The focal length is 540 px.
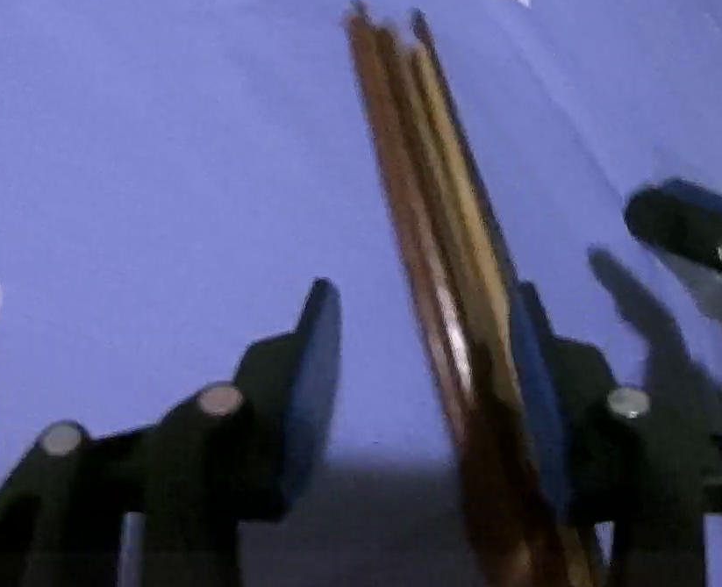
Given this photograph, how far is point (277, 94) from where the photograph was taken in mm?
179

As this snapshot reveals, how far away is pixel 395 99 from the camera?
0.187 meters

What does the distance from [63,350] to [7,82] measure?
0.093 meters

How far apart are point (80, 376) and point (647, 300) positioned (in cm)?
20.2

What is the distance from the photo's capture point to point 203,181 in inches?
6.26

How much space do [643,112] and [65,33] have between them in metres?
0.276

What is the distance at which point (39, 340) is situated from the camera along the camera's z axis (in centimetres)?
12.7

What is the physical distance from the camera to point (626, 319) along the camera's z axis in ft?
0.629

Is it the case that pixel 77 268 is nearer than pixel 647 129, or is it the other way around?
pixel 77 268

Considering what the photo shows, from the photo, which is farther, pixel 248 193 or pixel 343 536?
pixel 248 193

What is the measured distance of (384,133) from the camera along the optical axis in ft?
0.599

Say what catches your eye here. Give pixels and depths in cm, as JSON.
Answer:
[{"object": "blue cloth", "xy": [106, 144], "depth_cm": 15.1}]

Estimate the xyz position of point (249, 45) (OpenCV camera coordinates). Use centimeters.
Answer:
(-4.3, -9.0, 18.3)

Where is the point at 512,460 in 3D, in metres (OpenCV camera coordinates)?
(0.043, 0.051, 0.152)

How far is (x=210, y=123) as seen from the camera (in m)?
0.167

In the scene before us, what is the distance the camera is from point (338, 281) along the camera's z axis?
0.163 meters

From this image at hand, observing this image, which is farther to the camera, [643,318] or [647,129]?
[647,129]

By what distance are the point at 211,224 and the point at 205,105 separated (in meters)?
0.044
